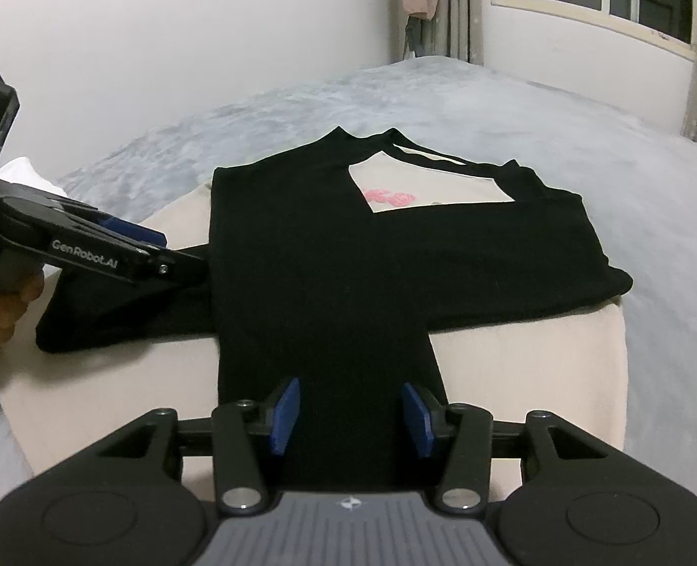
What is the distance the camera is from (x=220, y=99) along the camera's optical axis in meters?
1.34

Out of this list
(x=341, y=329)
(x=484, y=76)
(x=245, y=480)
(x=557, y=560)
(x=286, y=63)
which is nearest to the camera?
(x=557, y=560)

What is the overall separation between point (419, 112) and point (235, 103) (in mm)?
357

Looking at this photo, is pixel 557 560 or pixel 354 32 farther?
pixel 354 32

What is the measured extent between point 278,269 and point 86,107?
118.1 centimetres

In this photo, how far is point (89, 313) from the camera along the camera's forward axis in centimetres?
20.2

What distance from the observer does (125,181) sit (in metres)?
0.39

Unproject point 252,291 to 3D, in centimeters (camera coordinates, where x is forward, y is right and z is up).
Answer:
(21.0, -5.5, -0.5)

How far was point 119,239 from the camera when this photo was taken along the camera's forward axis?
174mm

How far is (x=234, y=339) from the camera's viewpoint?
7.11 inches

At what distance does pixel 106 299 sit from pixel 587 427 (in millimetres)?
288

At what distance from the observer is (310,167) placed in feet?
1.23

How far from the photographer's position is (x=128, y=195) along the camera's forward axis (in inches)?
14.16

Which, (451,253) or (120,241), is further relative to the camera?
(451,253)

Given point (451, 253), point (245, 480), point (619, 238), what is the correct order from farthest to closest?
point (619, 238)
point (451, 253)
point (245, 480)

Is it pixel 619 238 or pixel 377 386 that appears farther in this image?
pixel 619 238

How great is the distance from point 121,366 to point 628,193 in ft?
1.81

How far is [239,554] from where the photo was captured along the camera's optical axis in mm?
39

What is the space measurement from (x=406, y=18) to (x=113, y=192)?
235.1cm

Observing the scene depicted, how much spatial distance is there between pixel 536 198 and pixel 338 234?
20.1 centimetres

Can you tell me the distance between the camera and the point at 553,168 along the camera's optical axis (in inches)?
16.39

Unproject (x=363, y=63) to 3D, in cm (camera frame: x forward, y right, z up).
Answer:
(202.6, 9.2, 136.2)

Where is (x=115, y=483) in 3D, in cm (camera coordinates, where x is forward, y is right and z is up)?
(4.8, -4.0, -3.4)
